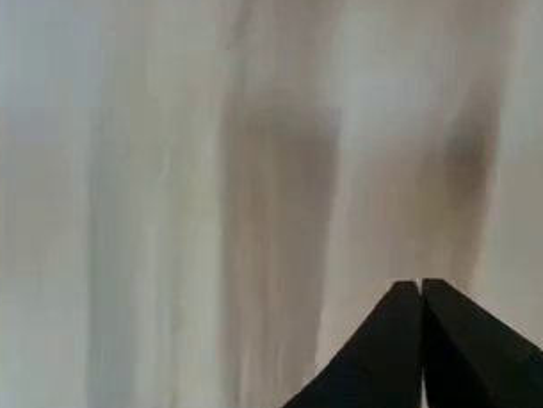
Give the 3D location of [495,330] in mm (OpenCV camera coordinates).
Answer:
(31, 18, 77)

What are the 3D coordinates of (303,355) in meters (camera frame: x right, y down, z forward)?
(0.010, 0.047, 0.181)

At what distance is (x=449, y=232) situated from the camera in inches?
6.04

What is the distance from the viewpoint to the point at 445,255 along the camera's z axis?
15.5cm

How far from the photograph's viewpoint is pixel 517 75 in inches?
5.46

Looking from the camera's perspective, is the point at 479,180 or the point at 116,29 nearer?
the point at 479,180

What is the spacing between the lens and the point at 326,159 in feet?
0.545

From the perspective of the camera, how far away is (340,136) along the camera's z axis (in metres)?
0.163

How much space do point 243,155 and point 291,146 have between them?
16 millimetres

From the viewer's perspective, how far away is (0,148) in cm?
22.1

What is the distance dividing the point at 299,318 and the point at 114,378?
8.0 centimetres

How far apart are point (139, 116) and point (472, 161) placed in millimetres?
106

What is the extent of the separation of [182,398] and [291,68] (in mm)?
118

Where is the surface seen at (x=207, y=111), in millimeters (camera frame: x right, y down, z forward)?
(-19, -28, 181)

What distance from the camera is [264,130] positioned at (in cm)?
17.3

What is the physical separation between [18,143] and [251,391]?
0.388 feet

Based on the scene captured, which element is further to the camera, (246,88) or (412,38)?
(246,88)

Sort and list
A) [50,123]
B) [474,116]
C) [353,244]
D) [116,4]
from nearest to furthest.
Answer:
[474,116] < [353,244] < [116,4] < [50,123]

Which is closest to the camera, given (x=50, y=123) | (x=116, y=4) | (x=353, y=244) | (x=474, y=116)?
(x=474, y=116)

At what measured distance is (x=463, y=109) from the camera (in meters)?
0.146

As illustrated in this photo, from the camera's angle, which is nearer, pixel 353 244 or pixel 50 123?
pixel 353 244

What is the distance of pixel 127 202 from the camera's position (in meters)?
0.201

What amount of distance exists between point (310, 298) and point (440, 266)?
0.137 ft
